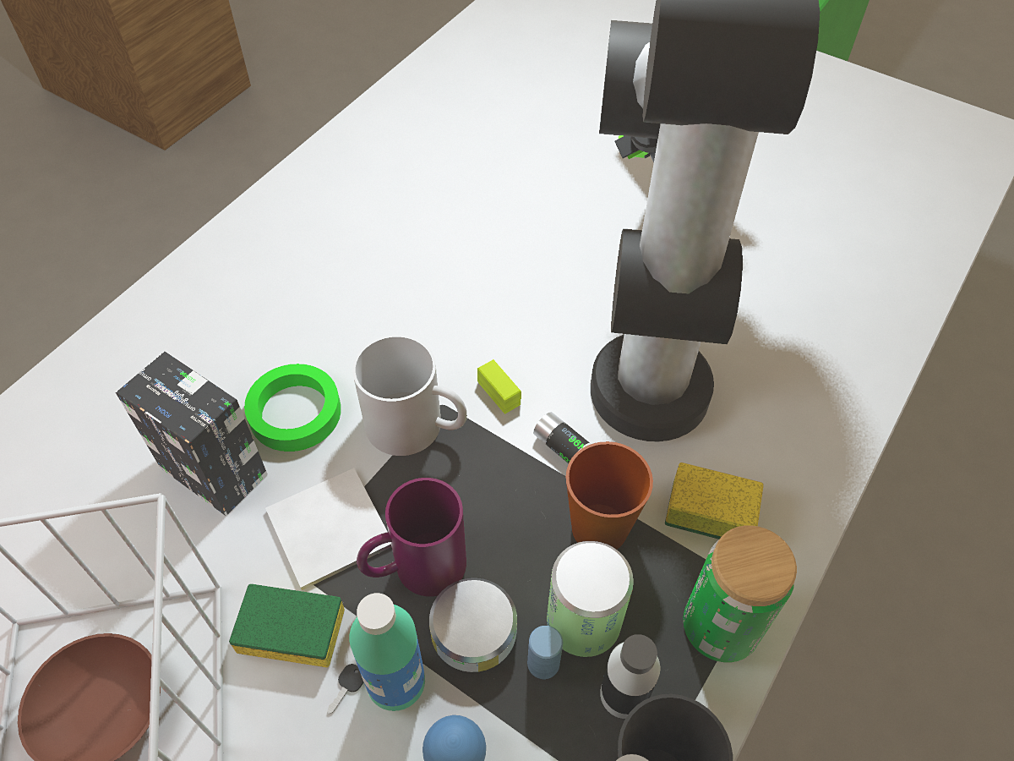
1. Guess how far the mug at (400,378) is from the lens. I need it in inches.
41.0 inches.
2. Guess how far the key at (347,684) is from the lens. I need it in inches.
34.1 inches.
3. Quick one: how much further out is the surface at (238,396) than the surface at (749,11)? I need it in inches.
15.8 inches.
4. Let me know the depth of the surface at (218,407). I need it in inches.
34.5 inches.
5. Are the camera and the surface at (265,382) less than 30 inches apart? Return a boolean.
False
